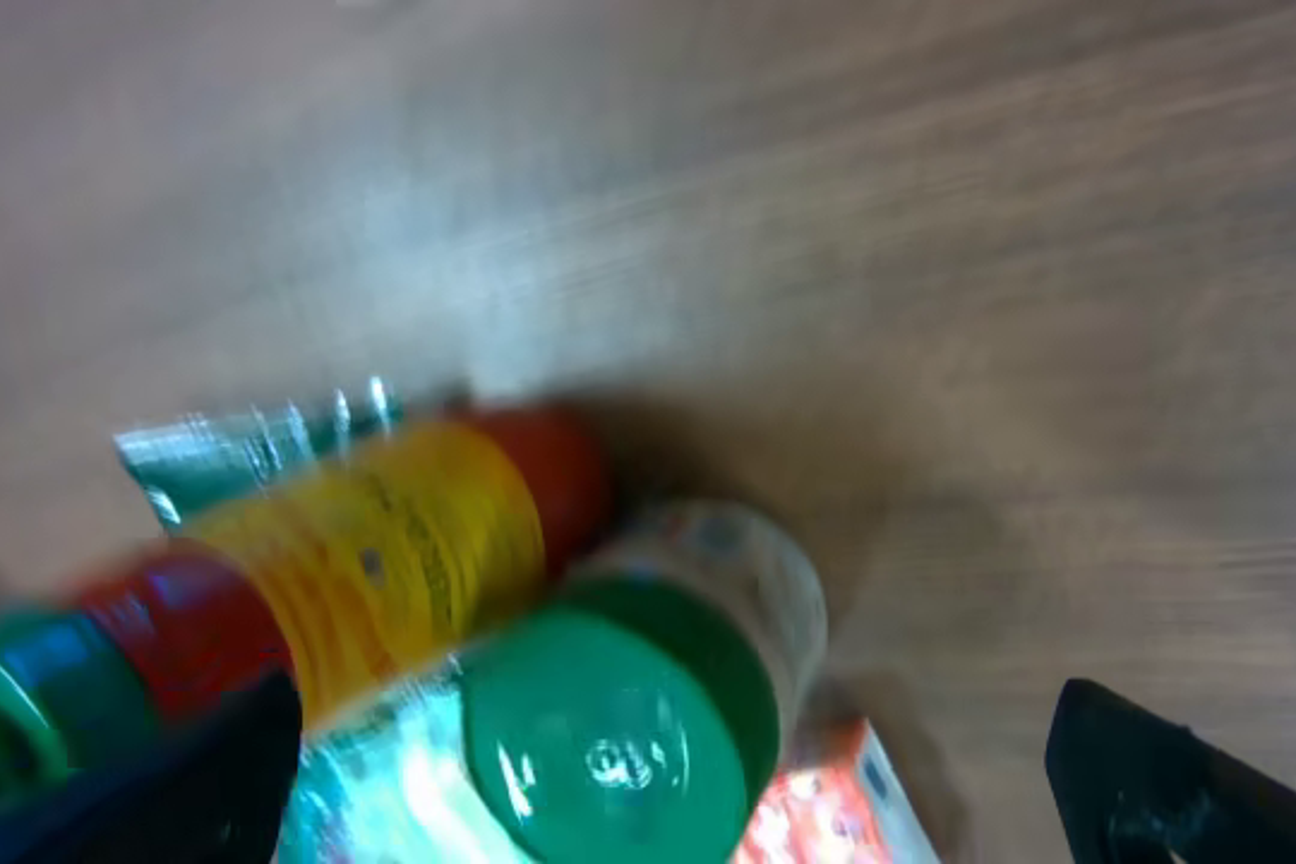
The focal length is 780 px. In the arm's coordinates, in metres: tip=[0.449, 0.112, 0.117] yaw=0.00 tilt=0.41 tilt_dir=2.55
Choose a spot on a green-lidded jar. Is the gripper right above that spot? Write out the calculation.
Green-lidded jar: pixel (34, 711)
Going straight down, the gripper lands at: (834, 470)
Error right in the picture ≈ -0.083 m
Error up in the picture ≈ -0.005 m
Picture right, in the arm's axes = (cos(yaw), sin(yaw)) = (cos(0.00), sin(0.00)) = (1.000, 0.000)
Picture up, in the arm's axes = (-sin(yaw), cos(yaw)) = (0.000, 1.000)
Move = error right · picture right + error up · picture up = -0.083 · (1.000, 0.000) + (-0.005) · (0.000, 1.000) = (-0.083, -0.005) m
Target = tip + move = (0.449, 0.112) + (-0.083, -0.005) = (0.366, 0.107) m
Distance to move = √((-0.083)² + (-0.005)²) = 0.083 m
Lined up (within 0.02 m)? 0.083 ≥ 0.02, so no
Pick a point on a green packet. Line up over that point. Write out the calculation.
Green packet: pixel (198, 459)
Going straight down, the gripper lands at: (834, 470)
Error right in the picture ≈ -0.224 m
Error up in the picture ≈ -0.015 m
Picture right, in the arm's axes = (cos(yaw), sin(yaw)) = (cos(0.00), sin(0.00)) = (1.000, 0.000)
Picture up, in the arm's axes = (-sin(yaw), cos(yaw)) = (0.000, 1.000)
Move = error right · picture right + error up · picture up = -0.224 · (1.000, 0.000) + (-0.015) · (0.000, 1.000) = (-0.224, -0.015) m
Target = tip + move = (0.449, 0.112) + (-0.224, -0.015) = (0.225, 0.097) m
Distance to move = √((-0.224)² + (-0.015)²) = 0.225 m
Lined up before the move (within 0.02 m)? 0.225 ≥ 0.02, so no
